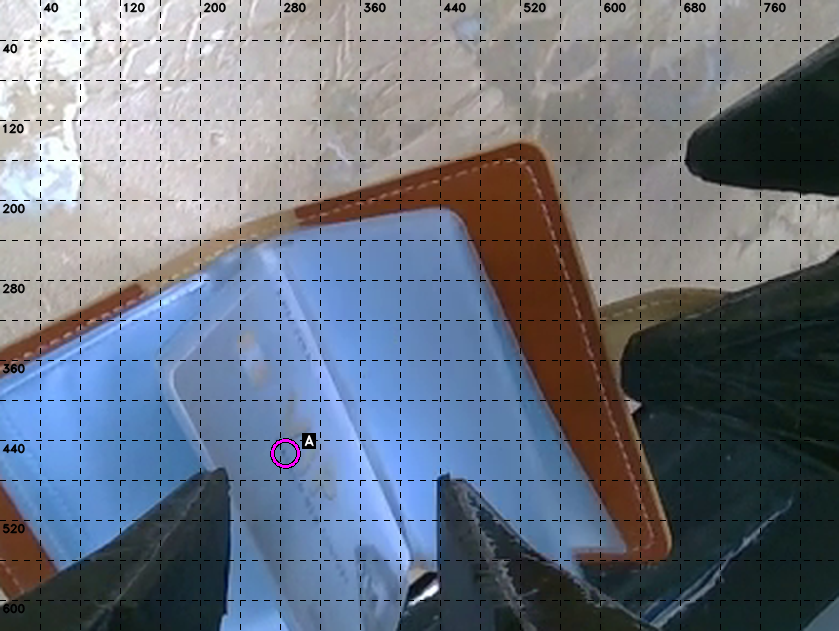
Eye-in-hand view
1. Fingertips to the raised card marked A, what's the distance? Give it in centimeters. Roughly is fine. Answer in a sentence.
The gap is 3 centimetres.
